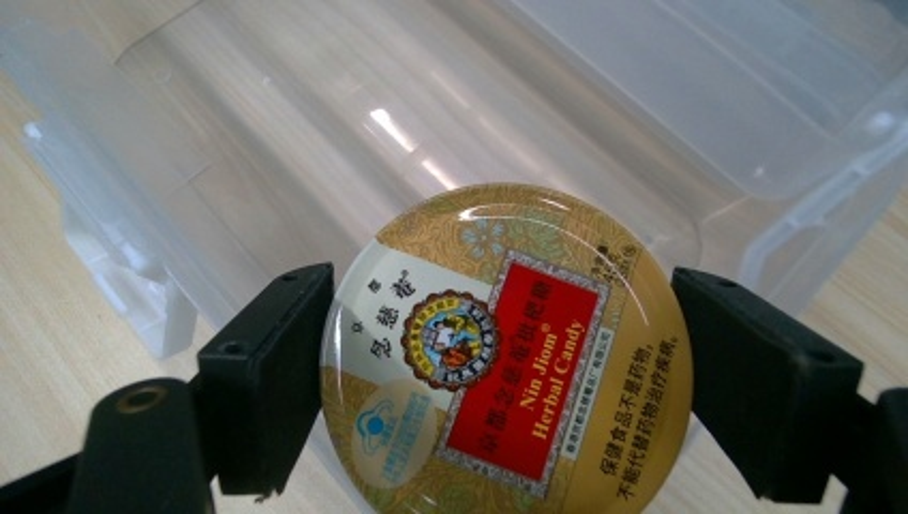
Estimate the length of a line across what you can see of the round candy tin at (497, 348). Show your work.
Physical span ~ 5.8 cm
Edge pixels: (324, 348), (688, 348)
Span in pixels = 688 - 324 = 364 px
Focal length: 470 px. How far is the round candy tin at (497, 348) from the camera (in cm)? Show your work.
Depth = focal length * physical span / span in pixels = 470 * 5.8 / 364 = 7.5 cm
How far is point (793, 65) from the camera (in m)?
0.271
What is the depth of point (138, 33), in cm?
27.0
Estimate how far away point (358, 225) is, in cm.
23.6
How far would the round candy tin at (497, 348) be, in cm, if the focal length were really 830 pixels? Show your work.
Depth = focal length * physical span / span in pixels = 830 * 5.8 / 364 = 13.2 cm
